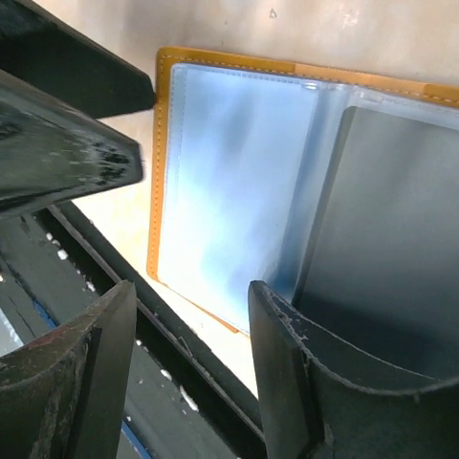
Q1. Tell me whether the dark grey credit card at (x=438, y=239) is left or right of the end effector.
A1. Right

